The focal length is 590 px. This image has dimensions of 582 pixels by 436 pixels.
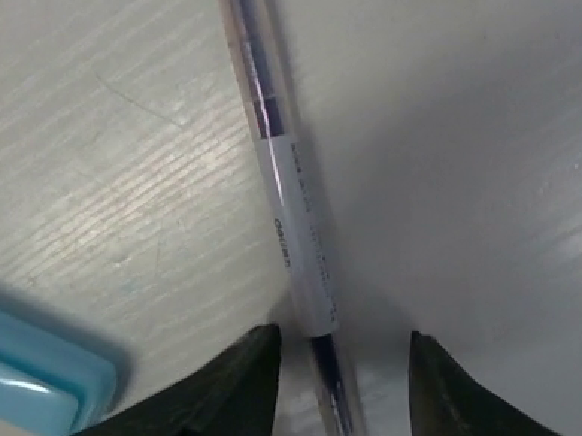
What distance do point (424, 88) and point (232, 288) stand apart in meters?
0.066

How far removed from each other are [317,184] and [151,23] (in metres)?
0.049

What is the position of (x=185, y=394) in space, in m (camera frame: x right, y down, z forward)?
(-0.017, 0.029, 0.097)

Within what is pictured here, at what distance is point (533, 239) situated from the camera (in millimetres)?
135

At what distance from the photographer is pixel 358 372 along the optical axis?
0.485 feet

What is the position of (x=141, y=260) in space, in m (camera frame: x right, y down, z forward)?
(-0.036, 0.011, 0.148)

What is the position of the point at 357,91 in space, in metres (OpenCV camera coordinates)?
(0.015, -0.028, 0.132)

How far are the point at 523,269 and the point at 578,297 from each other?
0.053ft

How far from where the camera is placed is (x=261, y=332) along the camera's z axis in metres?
0.138

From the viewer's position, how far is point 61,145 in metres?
0.144

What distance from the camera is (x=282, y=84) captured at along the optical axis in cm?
13.3

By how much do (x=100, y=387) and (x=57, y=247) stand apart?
0.036 meters

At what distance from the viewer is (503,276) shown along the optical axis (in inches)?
5.42

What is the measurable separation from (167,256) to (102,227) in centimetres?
1.7

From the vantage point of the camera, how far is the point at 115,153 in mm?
142

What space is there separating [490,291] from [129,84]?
0.317 feet

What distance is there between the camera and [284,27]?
0.430ft

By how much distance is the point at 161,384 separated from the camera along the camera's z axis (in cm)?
15.5
